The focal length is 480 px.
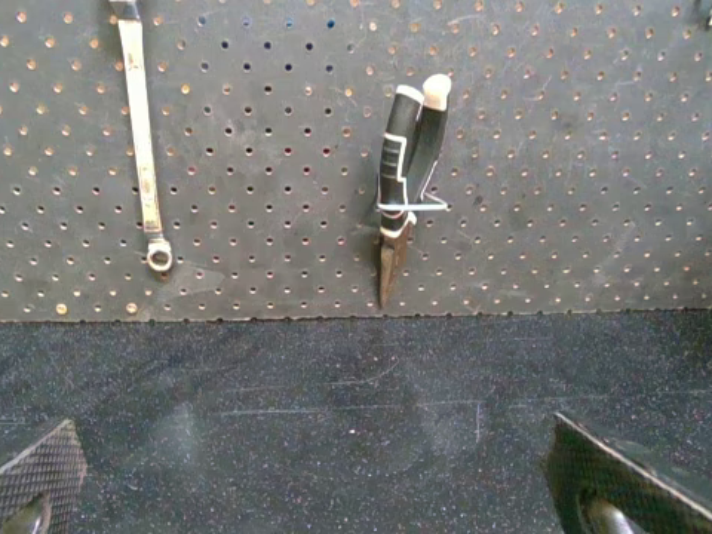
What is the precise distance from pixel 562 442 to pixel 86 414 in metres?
0.277

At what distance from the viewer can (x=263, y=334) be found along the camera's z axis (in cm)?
35.9

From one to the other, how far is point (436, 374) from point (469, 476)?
0.081 meters

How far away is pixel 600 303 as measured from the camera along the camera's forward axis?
42.0 centimetres

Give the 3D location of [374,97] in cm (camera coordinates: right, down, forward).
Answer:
(1.1, -11.1, 31.8)

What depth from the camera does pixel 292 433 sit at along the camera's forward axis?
28.2 centimetres

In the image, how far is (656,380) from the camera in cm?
35.5

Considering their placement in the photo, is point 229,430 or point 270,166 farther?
point 270,166

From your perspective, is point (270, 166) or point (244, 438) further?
point (270, 166)

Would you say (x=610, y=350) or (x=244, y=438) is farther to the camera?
(x=610, y=350)

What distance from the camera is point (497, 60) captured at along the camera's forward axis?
322 mm

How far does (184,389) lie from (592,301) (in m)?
0.330

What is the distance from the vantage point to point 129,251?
33.2cm

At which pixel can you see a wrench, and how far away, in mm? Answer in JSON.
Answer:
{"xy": [141, 135], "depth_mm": 295}

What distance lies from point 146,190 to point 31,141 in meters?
0.078

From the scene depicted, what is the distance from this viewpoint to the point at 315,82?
1.007 feet

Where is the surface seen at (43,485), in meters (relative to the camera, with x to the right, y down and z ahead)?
(-0.057, 0.040, 0.082)

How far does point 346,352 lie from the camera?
1.151 ft
